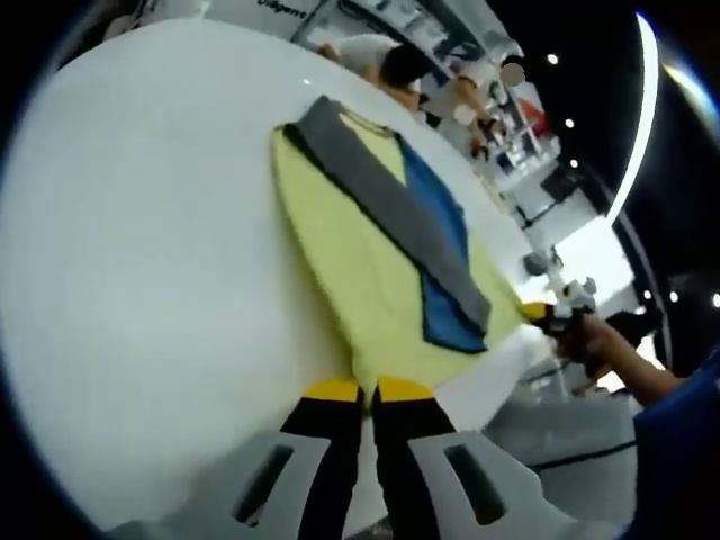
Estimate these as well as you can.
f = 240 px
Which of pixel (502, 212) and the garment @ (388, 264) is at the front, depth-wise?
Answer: garment @ (388, 264)
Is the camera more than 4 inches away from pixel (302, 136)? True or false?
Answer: True.
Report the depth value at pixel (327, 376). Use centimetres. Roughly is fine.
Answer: 12
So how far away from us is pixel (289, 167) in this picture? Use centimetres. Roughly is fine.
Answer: 18
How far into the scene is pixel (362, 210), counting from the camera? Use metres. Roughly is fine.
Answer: 0.22
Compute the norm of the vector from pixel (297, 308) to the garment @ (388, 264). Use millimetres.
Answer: 101
